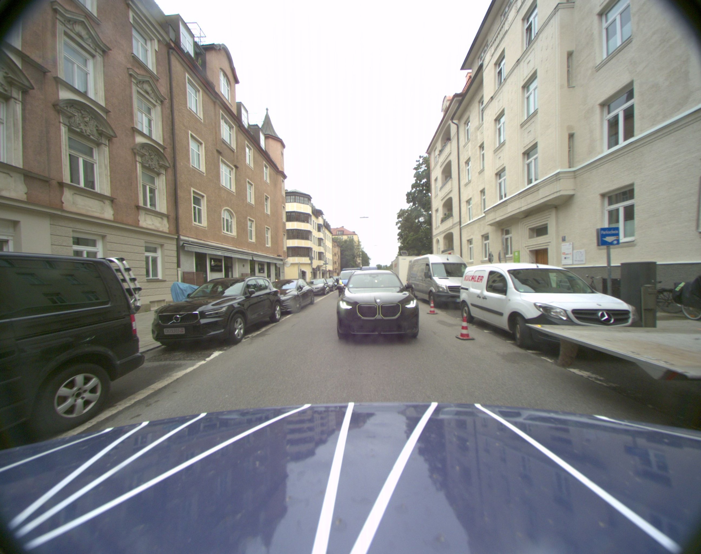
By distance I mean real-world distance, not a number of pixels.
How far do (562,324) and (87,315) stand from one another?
6989 mm

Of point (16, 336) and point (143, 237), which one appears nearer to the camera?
point (16, 336)

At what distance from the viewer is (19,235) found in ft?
23.2

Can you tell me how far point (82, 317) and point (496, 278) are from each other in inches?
289

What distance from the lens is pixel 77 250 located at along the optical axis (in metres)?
8.77

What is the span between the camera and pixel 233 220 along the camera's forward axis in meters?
19.2

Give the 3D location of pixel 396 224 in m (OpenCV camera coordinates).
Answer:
(8.79, -10.75, 48.18)

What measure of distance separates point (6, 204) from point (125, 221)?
3.63 meters

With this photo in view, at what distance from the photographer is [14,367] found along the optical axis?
7.29ft

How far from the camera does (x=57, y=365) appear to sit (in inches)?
99.9

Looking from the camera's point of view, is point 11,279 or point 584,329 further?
point 584,329

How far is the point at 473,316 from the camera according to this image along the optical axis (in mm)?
6999

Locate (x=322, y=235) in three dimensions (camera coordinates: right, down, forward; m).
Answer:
(-6.69, -10.04, 56.30)

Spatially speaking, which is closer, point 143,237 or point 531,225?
point 143,237

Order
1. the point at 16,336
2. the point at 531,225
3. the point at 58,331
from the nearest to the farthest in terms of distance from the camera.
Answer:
the point at 16,336
the point at 58,331
the point at 531,225

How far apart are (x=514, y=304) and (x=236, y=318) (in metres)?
6.24

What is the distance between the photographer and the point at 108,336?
313cm

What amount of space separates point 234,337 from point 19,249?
728cm

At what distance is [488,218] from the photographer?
685 inches

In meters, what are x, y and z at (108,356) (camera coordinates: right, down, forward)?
(-3.06, 0.97, 3.10)

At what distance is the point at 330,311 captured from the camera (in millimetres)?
11704

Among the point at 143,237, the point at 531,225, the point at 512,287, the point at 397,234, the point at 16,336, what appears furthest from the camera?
the point at 397,234

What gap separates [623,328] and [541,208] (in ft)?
36.8
